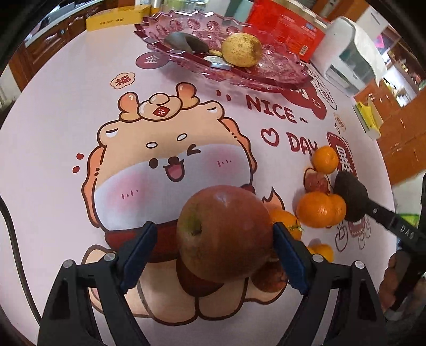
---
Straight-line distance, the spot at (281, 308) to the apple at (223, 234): 0.137 m.
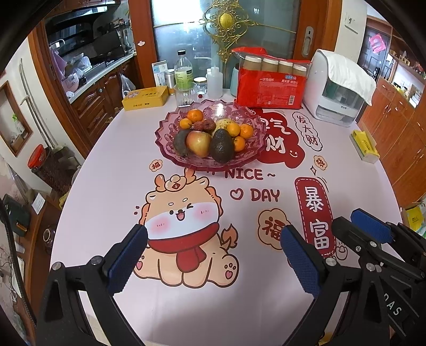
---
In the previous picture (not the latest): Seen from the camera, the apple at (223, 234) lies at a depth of 0.090 m.
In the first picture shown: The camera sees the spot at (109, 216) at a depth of 0.119 m.
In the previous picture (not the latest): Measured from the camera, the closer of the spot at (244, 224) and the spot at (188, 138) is the spot at (244, 224).
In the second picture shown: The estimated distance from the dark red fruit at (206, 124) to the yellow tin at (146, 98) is 0.341 m.
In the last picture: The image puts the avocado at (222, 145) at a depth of 0.351 m.
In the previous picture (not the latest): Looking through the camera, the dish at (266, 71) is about 0.237 m away.
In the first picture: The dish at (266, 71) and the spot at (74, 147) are 0.313 m apart.
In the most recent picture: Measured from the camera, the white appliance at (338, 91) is 0.410 m away.
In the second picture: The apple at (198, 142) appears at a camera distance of 0.364 m.
